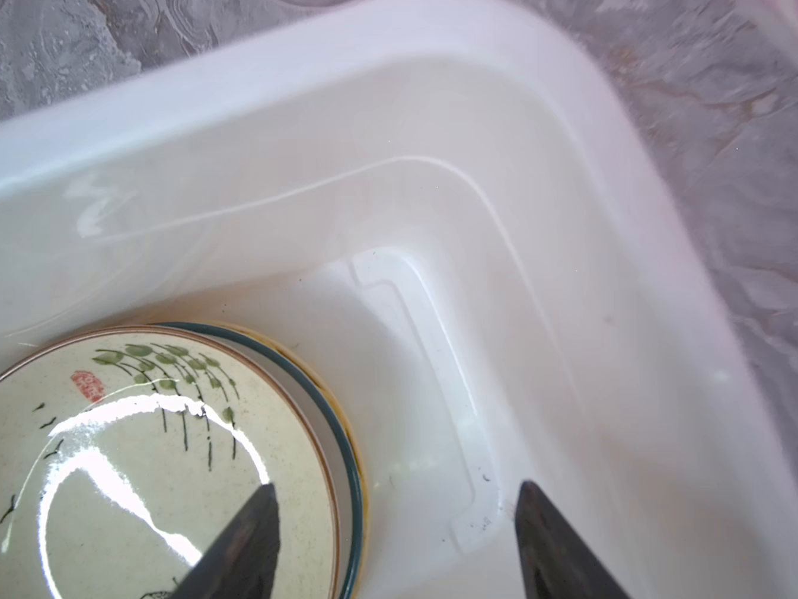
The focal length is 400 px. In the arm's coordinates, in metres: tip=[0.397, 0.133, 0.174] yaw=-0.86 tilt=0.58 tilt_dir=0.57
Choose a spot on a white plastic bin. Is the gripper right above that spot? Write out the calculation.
White plastic bin: pixel (303, 150)
Spot straight below the gripper: (370, 395)
Offset right in the image ≈ -0.025 m
Offset up in the image ≈ 0.082 m
Image right, in the arm's axes = (cos(yaw), sin(yaw)) = (cos(-0.86), sin(-0.86)) = (0.652, -0.758)
Image up, in the arm's axes = (-sin(yaw), cos(yaw)) = (0.758, 0.652)
Move = offset right · image right + offset up · image up = -0.025 · (0.652, -0.758) + 0.082 · (0.758, 0.652) = (0.046, 0.072) m
Goal = tip + move = (0.397, 0.133) + (0.046, 0.072) = (0.443, 0.205) m
Distance to move = √(0.046² + 0.072²) = 0.085 m
Lined up (within 0.02 m)? 0.085 ≥ 0.02, so no
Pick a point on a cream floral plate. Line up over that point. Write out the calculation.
Cream floral plate: pixel (81, 484)
Spot straight below the gripper: (370, 395)
Offset right in the image ≈ -0.137 m
Offset up in the image ≈ -0.030 m
Image right, in the arm's axes = (cos(yaw), sin(yaw)) = (cos(-0.86), sin(-0.86)) = (0.652, -0.758)
Image up, in the arm's axes = (-sin(yaw), cos(yaw)) = (0.758, 0.652)
Move = offset right · image right + offset up · image up = -0.137 · (0.652, -0.758) + (-0.030) · (0.758, 0.652) = (-0.112, 0.084) m
Goal = tip + move = (0.397, 0.133) + (-0.112, 0.084) = (0.285, 0.217) m
Distance to move = √((-0.112)² + 0.084²) = 0.140 m
Lined up already (within 0.02 m)? 0.140 ≥ 0.02, so no
